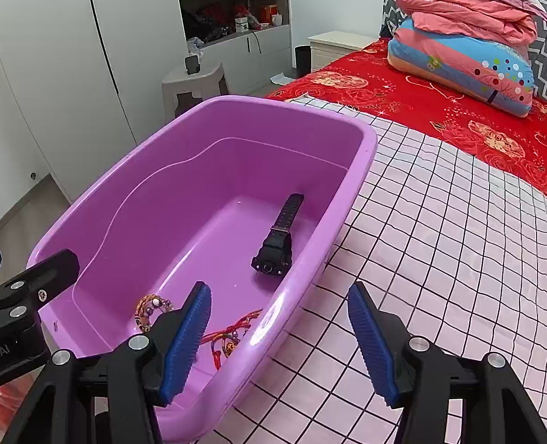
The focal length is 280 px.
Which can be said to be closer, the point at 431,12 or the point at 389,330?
the point at 389,330

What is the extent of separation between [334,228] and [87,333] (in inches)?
9.39

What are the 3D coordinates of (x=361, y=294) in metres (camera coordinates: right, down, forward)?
(0.037, 0.031, 0.111)

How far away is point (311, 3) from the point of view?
1683 mm

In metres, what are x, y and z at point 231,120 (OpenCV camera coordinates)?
(-0.062, -0.149, 0.388)

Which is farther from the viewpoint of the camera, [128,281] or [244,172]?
[244,172]

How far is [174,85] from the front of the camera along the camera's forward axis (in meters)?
1.18

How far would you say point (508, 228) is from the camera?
0.41 m

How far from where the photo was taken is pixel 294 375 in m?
0.29

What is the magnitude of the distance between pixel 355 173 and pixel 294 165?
16.0 centimetres

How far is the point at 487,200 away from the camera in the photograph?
458mm

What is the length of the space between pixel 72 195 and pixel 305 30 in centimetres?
210.0

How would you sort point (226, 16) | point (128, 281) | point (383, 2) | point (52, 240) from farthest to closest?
point (226, 16) → point (383, 2) → point (128, 281) → point (52, 240)

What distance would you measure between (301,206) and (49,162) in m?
1.40

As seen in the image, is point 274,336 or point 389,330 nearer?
point 389,330

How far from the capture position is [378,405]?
0.855 feet

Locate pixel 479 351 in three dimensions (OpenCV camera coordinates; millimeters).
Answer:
(288, 182, 277)

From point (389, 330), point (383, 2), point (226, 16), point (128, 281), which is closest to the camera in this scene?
point (389, 330)

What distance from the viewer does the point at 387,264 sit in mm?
382

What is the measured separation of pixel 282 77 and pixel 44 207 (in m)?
2.09

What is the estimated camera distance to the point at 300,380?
0.949 ft

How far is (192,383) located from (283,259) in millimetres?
197

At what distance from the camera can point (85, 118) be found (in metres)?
1.13
